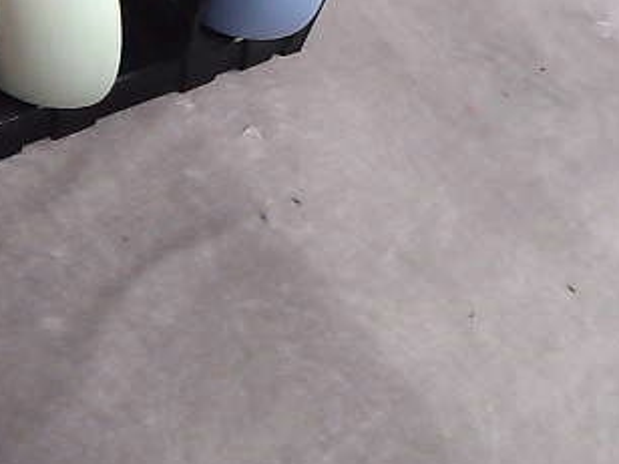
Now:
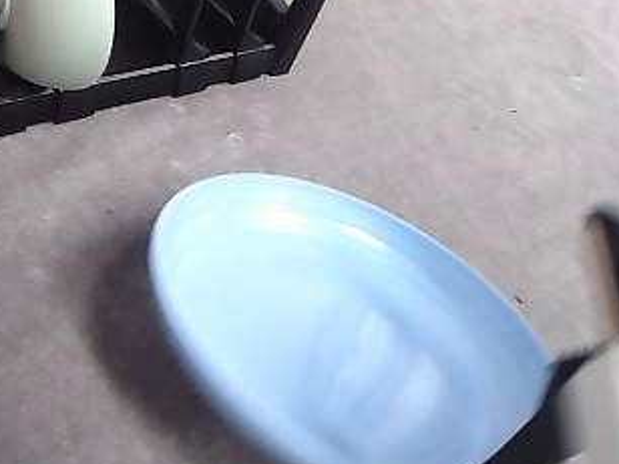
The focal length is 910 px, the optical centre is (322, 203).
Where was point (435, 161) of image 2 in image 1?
[467, 137]
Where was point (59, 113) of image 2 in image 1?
[57, 127]
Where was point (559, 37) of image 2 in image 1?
out of view
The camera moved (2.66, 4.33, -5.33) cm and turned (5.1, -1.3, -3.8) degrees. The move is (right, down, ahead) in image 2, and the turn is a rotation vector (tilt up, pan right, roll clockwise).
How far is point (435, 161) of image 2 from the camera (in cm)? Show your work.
Match in image 1: (467, 137)
Lens distortion: small
Corrected for the turn = (467, 137) rotated by (-5.1, 1.3, 3.8) degrees = (489, 228)
Shift in y = 228 − 161 = 67 px
Pixels from centre = 228 − 203 = 25 px
Depth = (focal length × move down − pixels from centre × move ahead) / shift = (910 × 4.33 − 25 × (-5.33)) / 67 = (3940.3 − (-133.25)) / 67 = 4073.55 / 67 = 60.8 cm
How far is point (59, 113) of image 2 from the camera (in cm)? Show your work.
Match in image 1: (57, 127)
Lens distortion: small
Corrected for the turn = (57, 127) rotated by (-5.1, 1.3, 3.8) degrees = (83, 192)
Shift in y = 192 − 113 = 79 px
Pixels from centre = 192 − 203 = -11 px
Depth = (focal length × move down − pixels from centre × move ahead) / shift = (910 × 4.33 − (-11) × (-5.33)) / 79 = (3940.3 − 58.63) / 79 = 3881.67 / 79 = 49.1 cm
